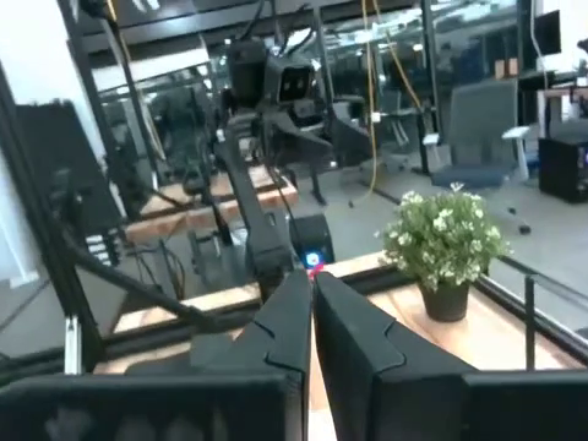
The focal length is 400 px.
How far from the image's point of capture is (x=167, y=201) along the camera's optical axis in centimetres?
208.7

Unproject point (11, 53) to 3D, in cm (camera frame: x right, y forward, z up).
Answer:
(-262.2, 359.1, 155.2)

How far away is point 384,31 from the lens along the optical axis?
14.904ft

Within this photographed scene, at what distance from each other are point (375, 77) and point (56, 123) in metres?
3.360

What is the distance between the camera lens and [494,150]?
3177mm

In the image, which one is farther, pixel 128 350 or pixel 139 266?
pixel 139 266

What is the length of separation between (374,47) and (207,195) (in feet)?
11.527

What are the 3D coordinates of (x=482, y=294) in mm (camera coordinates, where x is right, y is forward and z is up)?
(344, 741, -136)

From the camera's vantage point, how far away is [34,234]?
67.3 centimetres

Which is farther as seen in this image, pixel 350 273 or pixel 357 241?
pixel 357 241

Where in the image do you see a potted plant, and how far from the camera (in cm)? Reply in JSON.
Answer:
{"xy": [444, 246], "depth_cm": 60.3}

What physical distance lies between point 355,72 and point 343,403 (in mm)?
4911

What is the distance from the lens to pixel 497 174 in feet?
10.015

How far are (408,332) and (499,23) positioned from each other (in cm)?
521.9

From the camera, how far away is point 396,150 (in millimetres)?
4870

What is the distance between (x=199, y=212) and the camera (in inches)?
69.96

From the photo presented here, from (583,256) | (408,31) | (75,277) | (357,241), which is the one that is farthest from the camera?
(408,31)

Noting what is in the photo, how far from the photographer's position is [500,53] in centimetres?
439.0
